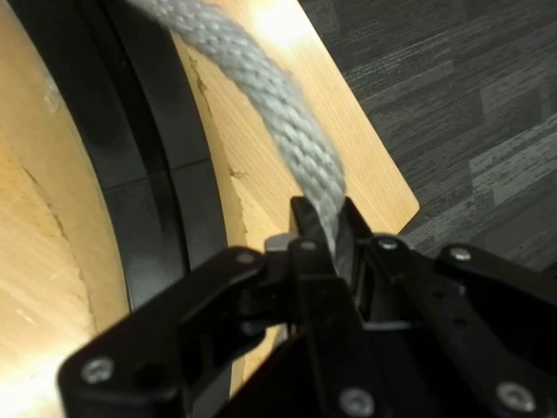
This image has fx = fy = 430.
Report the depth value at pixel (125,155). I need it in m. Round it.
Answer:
0.23 m
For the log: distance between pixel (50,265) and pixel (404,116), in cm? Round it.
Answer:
138 cm
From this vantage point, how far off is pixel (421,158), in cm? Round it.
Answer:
156 cm
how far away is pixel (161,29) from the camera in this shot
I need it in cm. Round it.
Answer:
22 cm
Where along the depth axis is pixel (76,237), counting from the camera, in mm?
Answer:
242 mm
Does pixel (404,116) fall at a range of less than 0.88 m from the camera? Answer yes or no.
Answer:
No
